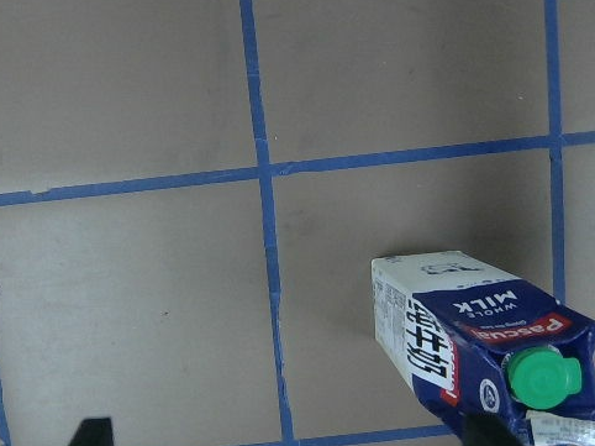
Checking: how far is the green cap from my camera right now? Answer in a sentence. Seen from the camera, the green cap lies at a depth of 0.289 metres.
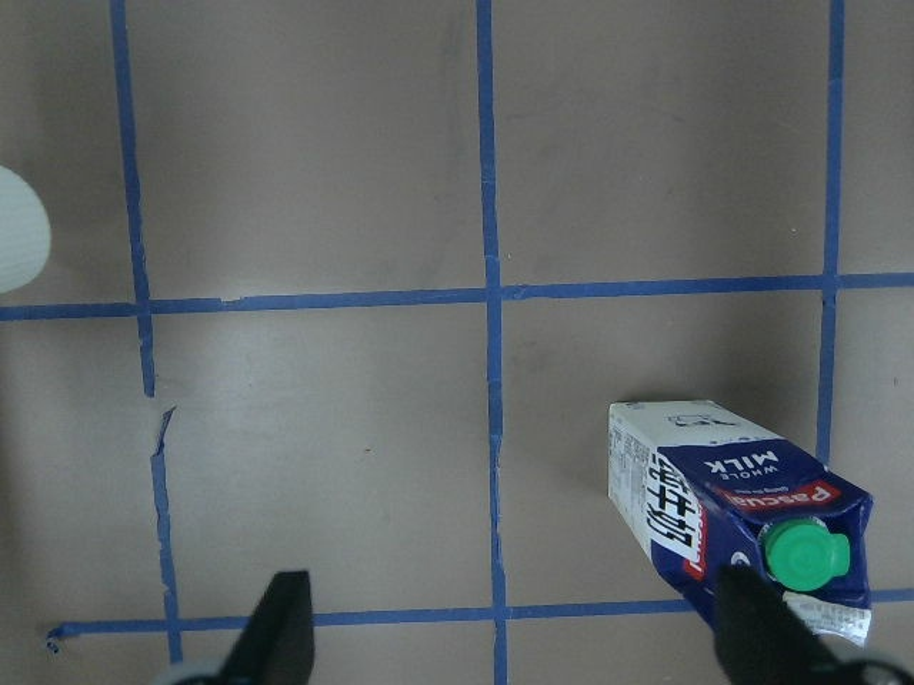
Checking: how far is the green cap from my camera right now? Answer in a sentence. Seen from the camera, the green cap lies at a depth of 0.289 metres.
